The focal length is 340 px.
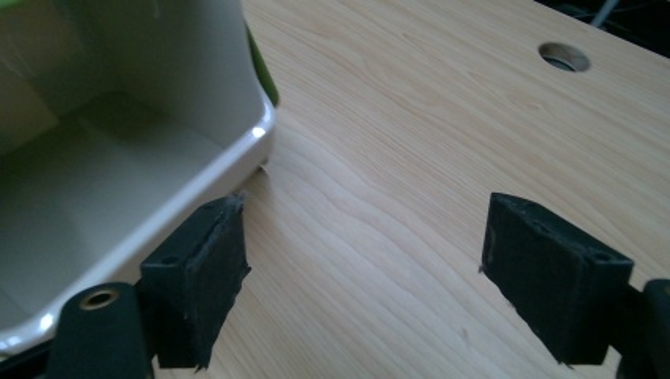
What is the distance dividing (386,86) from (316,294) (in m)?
0.183

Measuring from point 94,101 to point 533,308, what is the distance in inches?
11.44

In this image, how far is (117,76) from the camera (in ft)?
0.808

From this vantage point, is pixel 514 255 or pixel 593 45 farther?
pixel 593 45

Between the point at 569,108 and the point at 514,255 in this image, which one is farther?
the point at 569,108

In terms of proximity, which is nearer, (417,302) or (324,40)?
(417,302)

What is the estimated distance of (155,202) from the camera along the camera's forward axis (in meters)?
0.202

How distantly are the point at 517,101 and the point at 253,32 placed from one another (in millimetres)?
242

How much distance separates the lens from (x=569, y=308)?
6.8 centimetres

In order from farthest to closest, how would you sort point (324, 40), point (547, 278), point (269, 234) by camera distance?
point (324, 40)
point (269, 234)
point (547, 278)

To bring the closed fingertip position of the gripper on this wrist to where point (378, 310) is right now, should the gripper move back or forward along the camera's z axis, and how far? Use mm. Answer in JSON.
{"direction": "forward", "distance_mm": 68}

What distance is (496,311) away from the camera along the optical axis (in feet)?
0.608

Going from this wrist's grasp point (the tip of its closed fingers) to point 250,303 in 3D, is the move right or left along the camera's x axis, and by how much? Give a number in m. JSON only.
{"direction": "left", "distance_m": 0.052}

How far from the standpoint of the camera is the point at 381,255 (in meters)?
0.199

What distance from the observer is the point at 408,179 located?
232 mm

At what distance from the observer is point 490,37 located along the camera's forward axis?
1.124 ft

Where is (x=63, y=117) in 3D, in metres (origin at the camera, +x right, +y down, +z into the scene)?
(-0.187, -0.049, 0.235)

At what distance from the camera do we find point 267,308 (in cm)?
17.6

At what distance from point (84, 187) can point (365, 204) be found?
0.170 meters

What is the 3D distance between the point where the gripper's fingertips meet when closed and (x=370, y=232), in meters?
0.096

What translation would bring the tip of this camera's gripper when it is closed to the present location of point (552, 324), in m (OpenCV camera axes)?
(0.038, 0.022, -0.040)

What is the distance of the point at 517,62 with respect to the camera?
0.321 metres

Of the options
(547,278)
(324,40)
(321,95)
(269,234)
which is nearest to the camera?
(547,278)

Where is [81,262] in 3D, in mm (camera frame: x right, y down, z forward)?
(-132, 39, 178)

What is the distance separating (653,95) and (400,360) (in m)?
0.336

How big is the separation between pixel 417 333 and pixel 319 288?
2.18 inches

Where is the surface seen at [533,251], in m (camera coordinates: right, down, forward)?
(0.045, 0.014, 0.078)
